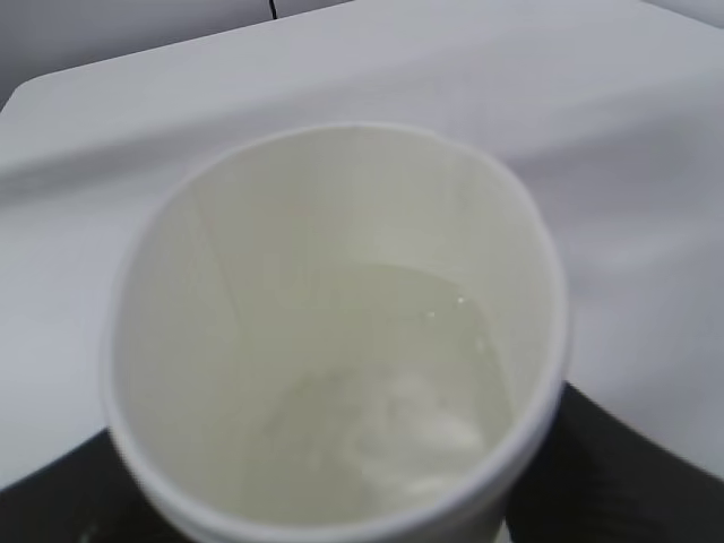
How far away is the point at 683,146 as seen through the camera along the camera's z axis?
327 mm

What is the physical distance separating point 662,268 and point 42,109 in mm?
584

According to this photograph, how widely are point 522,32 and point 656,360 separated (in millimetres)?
391

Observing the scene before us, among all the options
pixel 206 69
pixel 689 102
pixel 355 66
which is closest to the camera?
pixel 689 102

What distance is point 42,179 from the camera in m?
0.440

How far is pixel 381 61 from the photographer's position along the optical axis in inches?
20.42

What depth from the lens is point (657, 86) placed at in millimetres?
391

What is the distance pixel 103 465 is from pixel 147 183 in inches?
14.18

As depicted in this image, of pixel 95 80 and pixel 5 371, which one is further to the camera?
pixel 95 80

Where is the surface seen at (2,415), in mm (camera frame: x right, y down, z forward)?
(-161, 73, 249)

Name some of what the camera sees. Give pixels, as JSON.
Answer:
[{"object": "cup", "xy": [341, 341]}]

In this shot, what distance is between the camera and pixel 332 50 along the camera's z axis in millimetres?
565

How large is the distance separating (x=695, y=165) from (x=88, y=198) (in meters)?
0.391

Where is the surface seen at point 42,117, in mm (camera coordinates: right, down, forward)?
(-318, -132, 553)

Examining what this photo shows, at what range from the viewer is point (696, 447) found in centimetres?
18.5

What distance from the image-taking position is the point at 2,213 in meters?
0.406

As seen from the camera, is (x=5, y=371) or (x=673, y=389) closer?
(x=673, y=389)

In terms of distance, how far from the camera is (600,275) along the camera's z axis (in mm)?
255
